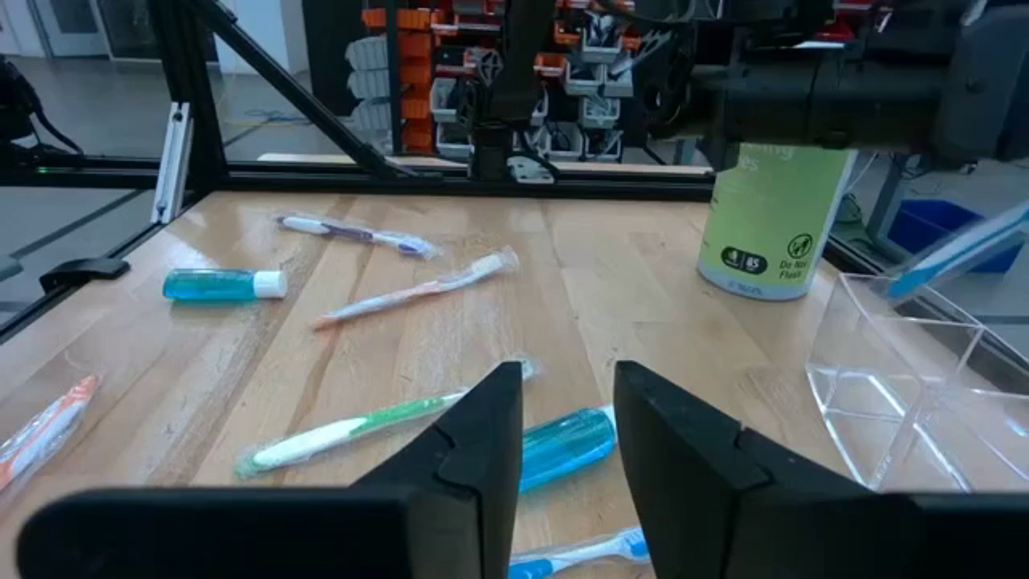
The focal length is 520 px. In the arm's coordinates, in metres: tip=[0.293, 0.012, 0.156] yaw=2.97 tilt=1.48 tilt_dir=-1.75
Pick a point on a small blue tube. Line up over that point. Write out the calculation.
Small blue tube: pixel (566, 443)
Going straight down, the gripper lands: below the picture
Gap right in the picture ≈ 0.019 m
Gap up in the picture ≈ 0.135 m
Picture right, in the arm's axes = (cos(yaw), sin(yaw)) = (cos(2.97), sin(2.97)) = (-0.985, 0.171)
Picture up, in the arm's axes = (-sin(yaw), cos(yaw)) = (-0.171, -0.985)
Move = gap right * picture right + gap up * picture up = 0.019 * (-0.985, 0.171) + 0.135 * (-0.171, -0.985) = (-0.042, -0.130) m
Goal = tip + move = (0.293, 0.012) + (-0.042, -0.130) = (0.251, -0.118) m
Distance to move = sqrt((-0.042)^2 + (-0.130)^2) = 0.137 m
Lined up before moving (within 0.02 m)? 0.137 >= 0.02, so no
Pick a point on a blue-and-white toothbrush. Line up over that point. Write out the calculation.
Blue-and-white toothbrush: pixel (576, 552)
Going straight down, the gripper lands: below the picture
Gap right in the picture ≈ 0.020 m
Gap up in the picture ≈ 0.078 m
Picture right, in the arm's axes = (cos(yaw), sin(yaw)) = (cos(2.97), sin(2.97)) = (-0.985, 0.171)
Picture up, in the arm's axes = (-sin(yaw), cos(yaw)) = (-0.171, -0.985)
Move = gap right * picture right + gap up * picture up = 0.020 * (-0.985, 0.171) + 0.078 * (-0.171, -0.985) = (-0.033, -0.073) m
Goal = tip + move = (0.293, 0.012) + (-0.033, -0.073) = (0.260, -0.061) m
Distance to move = sqrt((-0.033)^2 + (-0.073)^2) = 0.080 m
Lined up before moving (within 0.02 m)? 0.080 >= 0.02, so no
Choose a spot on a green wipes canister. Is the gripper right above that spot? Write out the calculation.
Green wipes canister: pixel (780, 192)
Going straight down, the gripper lands: below the picture
Gap right in the picture ≈ 0.208 m
Gap up in the picture ≈ 0.334 m
Picture right, in the arm's axes = (cos(yaw), sin(yaw)) = (cos(2.97), sin(2.97)) = (-0.985, 0.171)
Picture up, in the arm's axes = (-sin(yaw), cos(yaw)) = (-0.171, -0.985)
Move = gap right * picture right + gap up * picture up = 0.208 * (-0.985, 0.171) + 0.334 * (-0.171, -0.985) = (-0.262, -0.293) m
Goal = tip + move = (0.293, 0.012) + (-0.262, -0.293) = (0.031, -0.281) m
Distance to move = sqrt((-0.262)^2 + (-0.293)^2) = 0.393 m
Lined up (within 0.02 m)? 0.393 >= 0.02, so no
